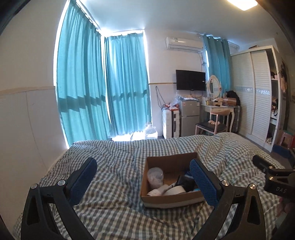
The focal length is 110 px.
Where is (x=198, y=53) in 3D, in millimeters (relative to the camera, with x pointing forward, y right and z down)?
(2025, 1312, -1716)

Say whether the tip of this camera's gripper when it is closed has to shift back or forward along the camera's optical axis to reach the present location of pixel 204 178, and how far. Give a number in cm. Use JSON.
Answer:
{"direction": "back", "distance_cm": 5.4}

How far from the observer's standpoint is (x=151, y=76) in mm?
2240

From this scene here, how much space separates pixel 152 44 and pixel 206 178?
105.16 inches

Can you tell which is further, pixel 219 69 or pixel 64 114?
pixel 219 69

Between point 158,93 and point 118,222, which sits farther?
point 158,93

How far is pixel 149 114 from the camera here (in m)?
2.54

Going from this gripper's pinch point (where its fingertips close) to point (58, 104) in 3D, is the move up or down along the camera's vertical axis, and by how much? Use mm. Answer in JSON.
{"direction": "up", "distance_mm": 230}

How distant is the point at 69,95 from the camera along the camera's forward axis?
1045 mm

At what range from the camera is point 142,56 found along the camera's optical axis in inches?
85.42

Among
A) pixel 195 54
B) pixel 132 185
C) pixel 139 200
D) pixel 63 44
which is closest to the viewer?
pixel 139 200

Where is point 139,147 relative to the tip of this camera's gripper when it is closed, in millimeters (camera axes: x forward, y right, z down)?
(588, -19, 102)

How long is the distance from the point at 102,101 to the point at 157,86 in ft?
3.82

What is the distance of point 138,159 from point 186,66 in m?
2.36

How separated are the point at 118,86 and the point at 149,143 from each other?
195.8 centimetres

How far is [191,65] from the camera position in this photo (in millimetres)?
2112

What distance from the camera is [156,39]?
77.25 inches

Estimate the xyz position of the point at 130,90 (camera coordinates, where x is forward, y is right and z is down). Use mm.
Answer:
(2383, -283, -778)

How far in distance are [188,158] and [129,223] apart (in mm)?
339

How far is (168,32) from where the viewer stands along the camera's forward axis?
74.64 inches

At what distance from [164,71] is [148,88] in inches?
20.41

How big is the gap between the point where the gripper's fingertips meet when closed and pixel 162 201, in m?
0.26

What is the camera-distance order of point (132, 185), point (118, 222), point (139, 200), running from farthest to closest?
point (132, 185), point (139, 200), point (118, 222)

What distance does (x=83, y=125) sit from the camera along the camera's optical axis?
132.7 centimetres

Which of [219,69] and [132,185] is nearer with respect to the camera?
[132,185]

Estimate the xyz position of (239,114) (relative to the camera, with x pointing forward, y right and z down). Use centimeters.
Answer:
(202.3, 239.3, -28.5)

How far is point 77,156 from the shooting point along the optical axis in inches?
21.88
